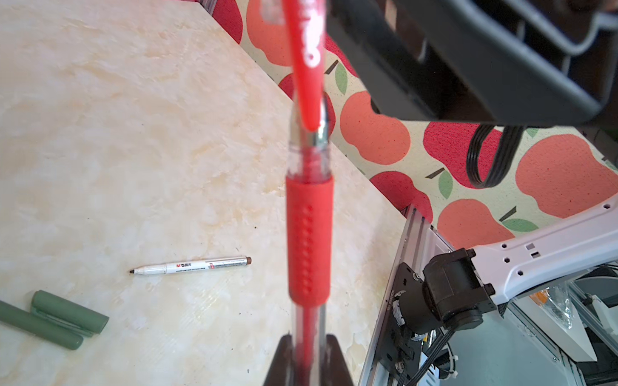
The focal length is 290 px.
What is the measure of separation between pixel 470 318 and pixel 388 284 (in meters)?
0.15

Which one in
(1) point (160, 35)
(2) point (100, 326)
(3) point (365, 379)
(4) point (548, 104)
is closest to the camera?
(4) point (548, 104)

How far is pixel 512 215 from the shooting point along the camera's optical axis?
0.64 metres

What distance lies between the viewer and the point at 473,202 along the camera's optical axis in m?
0.67

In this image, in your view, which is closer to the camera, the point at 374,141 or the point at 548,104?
the point at 548,104

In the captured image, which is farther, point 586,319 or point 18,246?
point 586,319

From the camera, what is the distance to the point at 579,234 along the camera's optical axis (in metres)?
0.34

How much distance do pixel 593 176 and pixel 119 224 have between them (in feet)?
2.59

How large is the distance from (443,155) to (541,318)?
46.6 cm

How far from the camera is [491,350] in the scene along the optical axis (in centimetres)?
56.8

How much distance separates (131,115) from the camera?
39.1cm

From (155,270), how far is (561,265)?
0.46 m

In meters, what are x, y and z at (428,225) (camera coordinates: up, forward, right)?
(-0.075, 0.712, 0.294)

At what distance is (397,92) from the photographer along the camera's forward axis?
83mm

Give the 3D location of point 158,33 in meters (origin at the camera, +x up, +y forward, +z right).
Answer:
(0.281, 0.525, -0.284)

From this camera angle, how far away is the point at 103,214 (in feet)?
0.99

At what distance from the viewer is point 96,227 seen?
0.29 meters

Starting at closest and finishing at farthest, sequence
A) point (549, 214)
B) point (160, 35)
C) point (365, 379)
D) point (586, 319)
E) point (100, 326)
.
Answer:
1. point (100, 326)
2. point (365, 379)
3. point (160, 35)
4. point (549, 214)
5. point (586, 319)

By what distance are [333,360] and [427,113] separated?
0.245 ft

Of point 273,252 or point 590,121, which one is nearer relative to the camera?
point 590,121

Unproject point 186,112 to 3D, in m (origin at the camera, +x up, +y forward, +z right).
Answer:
(0.123, 0.457, -0.198)

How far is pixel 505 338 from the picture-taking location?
62.5cm

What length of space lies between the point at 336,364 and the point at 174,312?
26.6cm
